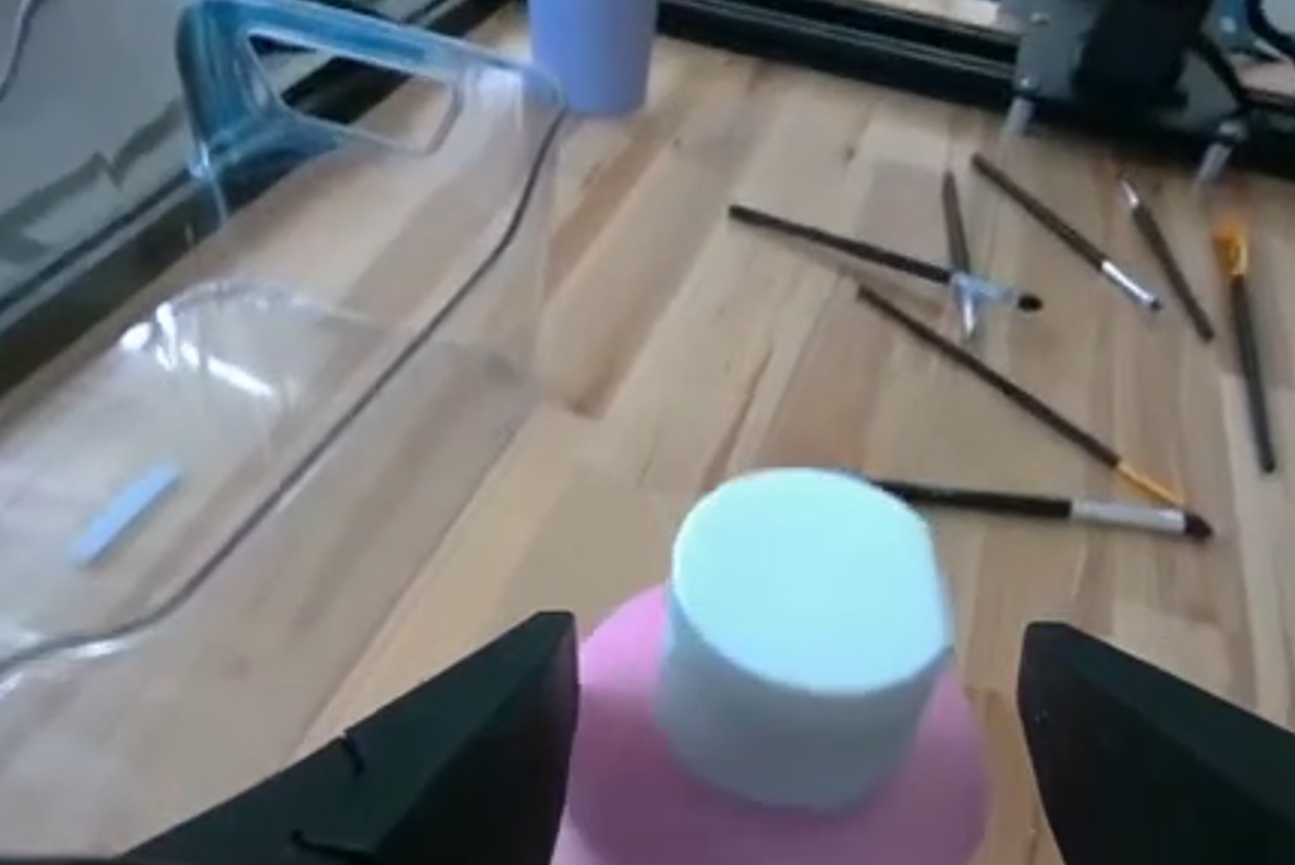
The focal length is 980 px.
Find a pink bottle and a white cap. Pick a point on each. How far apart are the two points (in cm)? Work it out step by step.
Pink bottle: pixel (778, 791), depth ~ 9.6 cm
White cap: pixel (805, 658), depth ~ 8.4 cm
Gap in the image plane ~ 1.5 cm
Depth gap = 9.6 - 8.4 = 1.2 cm
Straight-line distance = sqrt(gap in the image plane**2 + depth gap**2) = sqrt(1.5**2 + 1.2**2) = 1.9 cm
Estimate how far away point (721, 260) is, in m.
0.42
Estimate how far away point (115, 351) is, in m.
0.34
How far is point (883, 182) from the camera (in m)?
0.48
